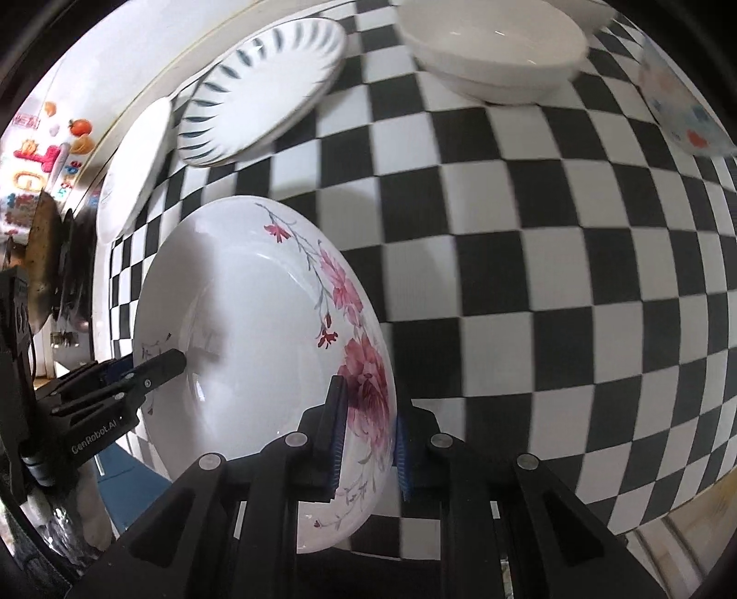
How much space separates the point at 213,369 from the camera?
0.17 meters

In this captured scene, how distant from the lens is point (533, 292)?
0.13 m

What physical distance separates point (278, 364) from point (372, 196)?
0.11 metres

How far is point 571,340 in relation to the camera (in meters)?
0.12

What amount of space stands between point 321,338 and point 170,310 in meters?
0.13

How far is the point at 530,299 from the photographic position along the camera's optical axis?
0.13 m

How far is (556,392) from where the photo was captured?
5.02 inches

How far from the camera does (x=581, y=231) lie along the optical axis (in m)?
0.12

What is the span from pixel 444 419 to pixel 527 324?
0.229 ft

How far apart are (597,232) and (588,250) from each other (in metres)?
0.01

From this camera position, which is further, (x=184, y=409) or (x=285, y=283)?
(x=184, y=409)

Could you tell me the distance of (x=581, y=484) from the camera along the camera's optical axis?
0.12 metres

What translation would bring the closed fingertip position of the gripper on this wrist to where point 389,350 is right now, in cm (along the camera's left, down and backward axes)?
(-1.0, -1.5, -2.7)

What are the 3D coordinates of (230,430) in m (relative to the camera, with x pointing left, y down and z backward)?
(0.098, 0.083, -0.168)

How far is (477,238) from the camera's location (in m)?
0.14

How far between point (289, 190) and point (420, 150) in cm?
9.1

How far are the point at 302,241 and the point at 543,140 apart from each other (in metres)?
0.15

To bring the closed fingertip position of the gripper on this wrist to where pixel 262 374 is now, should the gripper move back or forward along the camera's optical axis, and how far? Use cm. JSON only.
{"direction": "forward", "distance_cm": 2.6}

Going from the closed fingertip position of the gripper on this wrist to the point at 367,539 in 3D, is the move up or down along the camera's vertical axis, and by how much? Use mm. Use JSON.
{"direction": "down", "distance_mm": 135}

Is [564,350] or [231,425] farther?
[231,425]

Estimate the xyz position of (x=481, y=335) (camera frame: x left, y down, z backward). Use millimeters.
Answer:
(-60, 13, -142)

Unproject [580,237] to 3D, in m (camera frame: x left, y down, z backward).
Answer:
(-0.119, -0.042, -0.122)

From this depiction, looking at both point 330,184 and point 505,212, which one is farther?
point 330,184

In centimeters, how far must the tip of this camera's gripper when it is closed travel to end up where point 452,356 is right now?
4.8

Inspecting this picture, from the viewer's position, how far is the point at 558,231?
0.13 meters
